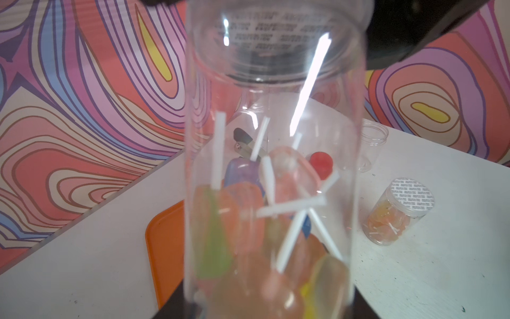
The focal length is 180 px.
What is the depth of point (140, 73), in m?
0.424
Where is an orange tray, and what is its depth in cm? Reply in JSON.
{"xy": [165, 227], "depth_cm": 37.5}
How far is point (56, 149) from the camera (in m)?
0.365
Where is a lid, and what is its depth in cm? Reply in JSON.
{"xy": [411, 194], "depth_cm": 25.8}
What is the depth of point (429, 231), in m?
0.336
